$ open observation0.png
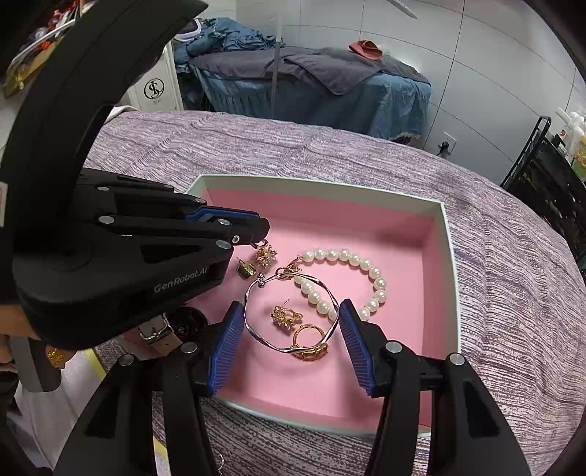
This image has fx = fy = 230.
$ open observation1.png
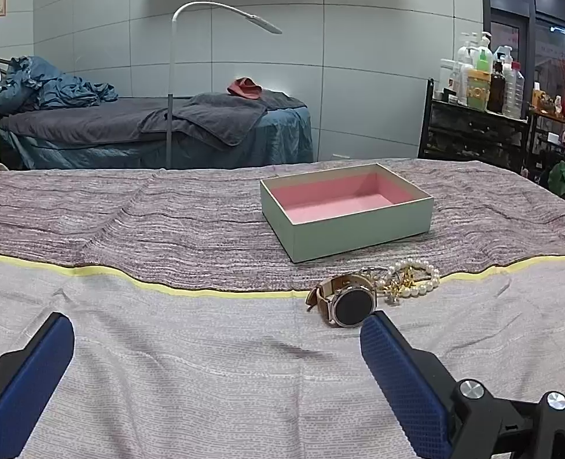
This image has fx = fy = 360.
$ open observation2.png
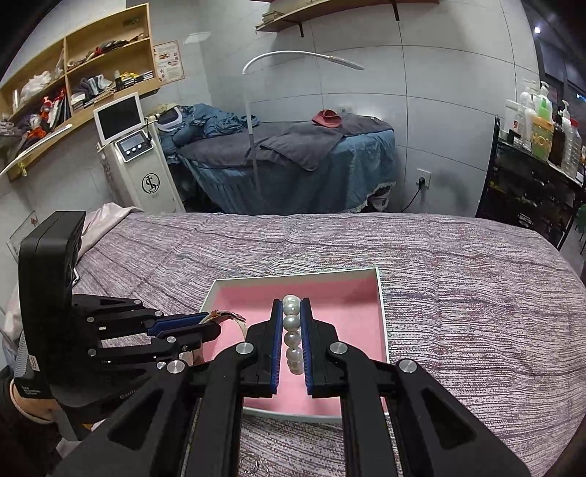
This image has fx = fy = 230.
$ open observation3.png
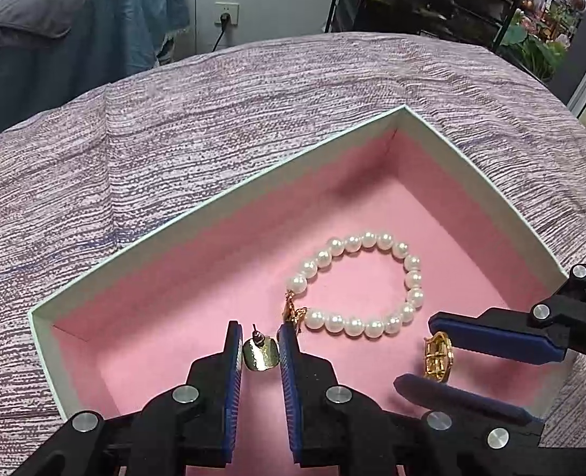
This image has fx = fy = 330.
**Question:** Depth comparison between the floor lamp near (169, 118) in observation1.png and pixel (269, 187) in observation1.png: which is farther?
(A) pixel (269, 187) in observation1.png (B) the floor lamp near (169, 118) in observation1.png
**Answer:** (B) the floor lamp near (169, 118) in observation1.png

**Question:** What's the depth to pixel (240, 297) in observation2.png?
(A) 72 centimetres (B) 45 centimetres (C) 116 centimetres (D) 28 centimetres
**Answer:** (D) 28 centimetres

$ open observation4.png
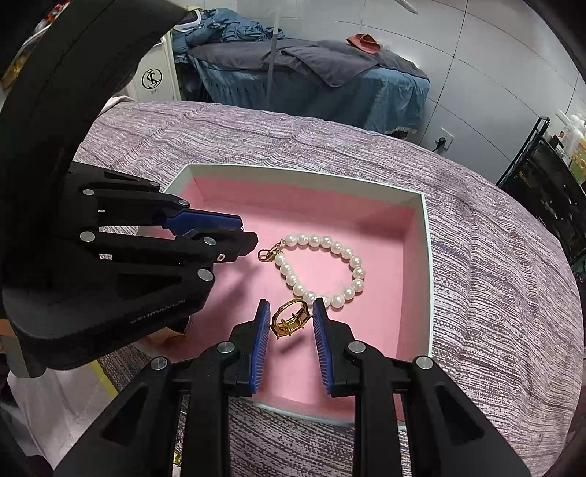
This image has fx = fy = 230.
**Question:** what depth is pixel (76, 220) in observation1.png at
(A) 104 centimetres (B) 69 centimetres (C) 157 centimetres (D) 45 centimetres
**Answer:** (D) 45 centimetres

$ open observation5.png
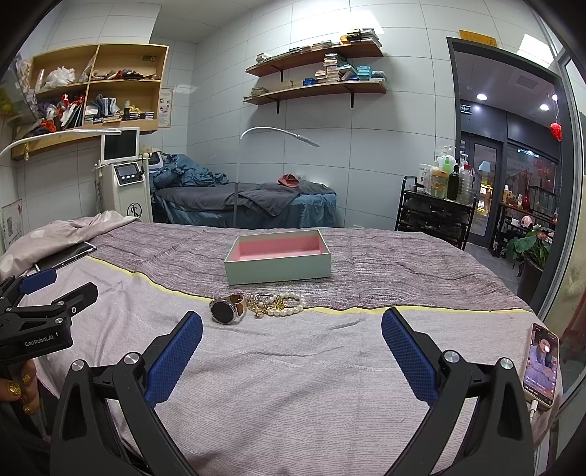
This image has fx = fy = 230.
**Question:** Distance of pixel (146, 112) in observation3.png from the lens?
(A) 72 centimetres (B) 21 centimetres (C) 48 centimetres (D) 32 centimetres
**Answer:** (B) 21 centimetres

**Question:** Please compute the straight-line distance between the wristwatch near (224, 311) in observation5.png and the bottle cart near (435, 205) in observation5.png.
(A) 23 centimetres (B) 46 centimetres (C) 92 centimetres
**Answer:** (C) 92 centimetres

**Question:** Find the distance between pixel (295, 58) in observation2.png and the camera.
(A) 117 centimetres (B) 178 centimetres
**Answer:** (A) 117 centimetres

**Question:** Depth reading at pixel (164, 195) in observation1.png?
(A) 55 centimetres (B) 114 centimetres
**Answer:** (A) 55 centimetres

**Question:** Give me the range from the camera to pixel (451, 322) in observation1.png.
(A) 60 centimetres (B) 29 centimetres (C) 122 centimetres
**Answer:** (B) 29 centimetres

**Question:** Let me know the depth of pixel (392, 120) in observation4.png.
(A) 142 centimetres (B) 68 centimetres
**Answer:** (B) 68 centimetres

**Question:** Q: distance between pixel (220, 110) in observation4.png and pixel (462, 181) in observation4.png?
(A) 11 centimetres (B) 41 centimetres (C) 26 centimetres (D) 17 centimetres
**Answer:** (B) 41 centimetres

